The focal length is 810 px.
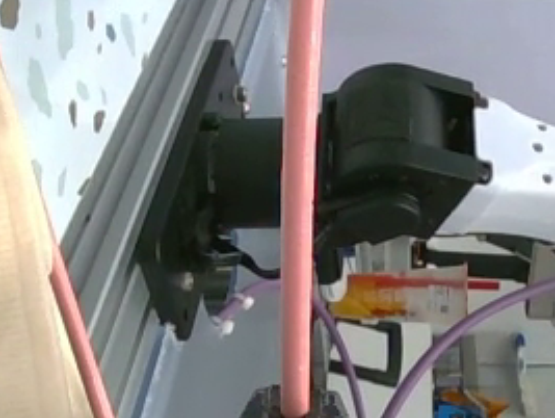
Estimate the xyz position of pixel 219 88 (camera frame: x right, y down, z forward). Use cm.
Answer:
(-3.4, -7.2, 49.9)

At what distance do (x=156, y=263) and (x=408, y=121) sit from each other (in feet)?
0.47

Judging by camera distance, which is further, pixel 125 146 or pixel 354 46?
pixel 354 46

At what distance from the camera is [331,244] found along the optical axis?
433 millimetres

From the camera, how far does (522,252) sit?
985 mm

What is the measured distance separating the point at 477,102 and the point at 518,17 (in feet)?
1.04

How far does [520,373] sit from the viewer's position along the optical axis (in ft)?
9.69

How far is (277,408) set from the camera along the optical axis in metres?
0.13

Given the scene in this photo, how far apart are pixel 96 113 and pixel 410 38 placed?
1.453 feet

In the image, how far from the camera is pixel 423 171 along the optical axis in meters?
0.40

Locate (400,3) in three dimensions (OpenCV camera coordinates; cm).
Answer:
(10.8, -17.8, 71.0)

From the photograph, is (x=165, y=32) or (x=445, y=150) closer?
(x=445, y=150)

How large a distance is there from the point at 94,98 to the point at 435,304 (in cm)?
79.0

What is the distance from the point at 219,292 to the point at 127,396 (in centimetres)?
12.9

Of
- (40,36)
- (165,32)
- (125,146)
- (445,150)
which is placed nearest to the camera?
(40,36)

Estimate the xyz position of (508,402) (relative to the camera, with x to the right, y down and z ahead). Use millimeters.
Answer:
(849, 710, 2878)

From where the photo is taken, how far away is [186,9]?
1.557 ft

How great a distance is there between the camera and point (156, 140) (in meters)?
0.41

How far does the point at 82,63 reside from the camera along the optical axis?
0.33m

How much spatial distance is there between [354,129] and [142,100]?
10.5 centimetres

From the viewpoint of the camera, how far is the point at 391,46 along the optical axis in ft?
2.42

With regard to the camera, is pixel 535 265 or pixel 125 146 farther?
pixel 535 265

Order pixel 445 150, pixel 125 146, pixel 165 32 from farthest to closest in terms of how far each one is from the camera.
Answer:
pixel 165 32
pixel 445 150
pixel 125 146
